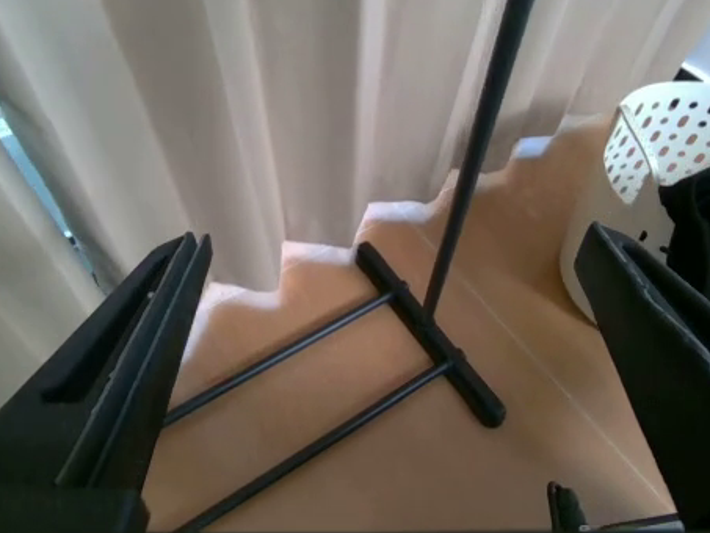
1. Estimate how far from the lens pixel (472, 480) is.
0.79 m.
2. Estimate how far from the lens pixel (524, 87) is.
0.95 m.
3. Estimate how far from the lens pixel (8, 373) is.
0.74 m.
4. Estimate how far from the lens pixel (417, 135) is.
0.92 m.
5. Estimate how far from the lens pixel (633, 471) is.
0.80 m.
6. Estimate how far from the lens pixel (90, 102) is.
0.51 m.
